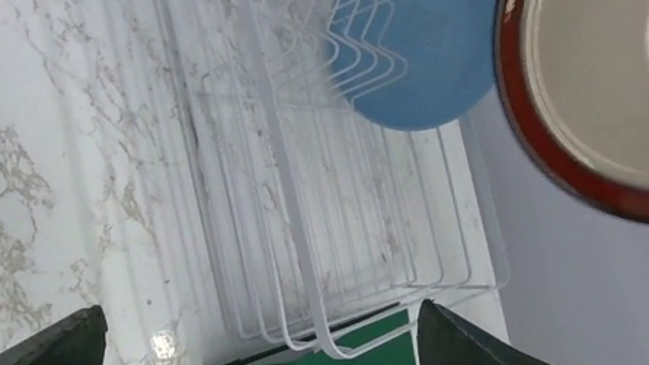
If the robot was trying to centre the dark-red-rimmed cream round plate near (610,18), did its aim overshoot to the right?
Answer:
no
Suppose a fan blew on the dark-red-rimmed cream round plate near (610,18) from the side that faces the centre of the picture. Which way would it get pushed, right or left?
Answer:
right
